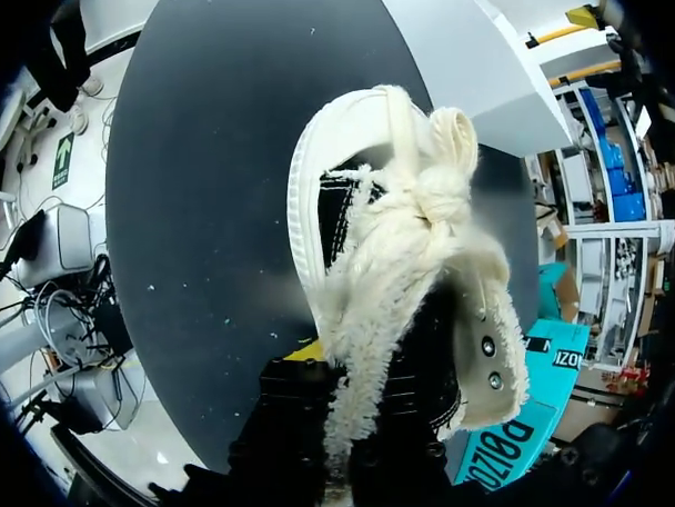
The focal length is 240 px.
Operator: So which is further, the surface at (421, 66) or the surface at (228, 119)?
Robot: The surface at (421, 66).
Operator: Compute the depth of the surface at (283, 325) in camera coordinates.
Robot: 17.2cm.
Operator: How far off is the surface at (147, 274) from whoever took this picture?
Robot: 13.0cm.
Operator: Judging from the image, how far is the surface at (188, 198) from the surface at (147, 274)?
Robot: 6.4cm.
Operator: What's the distance to the surface at (202, 414) from the camera position?
Robot: 14.0cm.
Operator: Camera-to-surface at (188, 198) range?
Robot: 14.3cm.
Operator: How much distance separates the camera from the surface at (210, 137)?
Robot: 14.7cm.
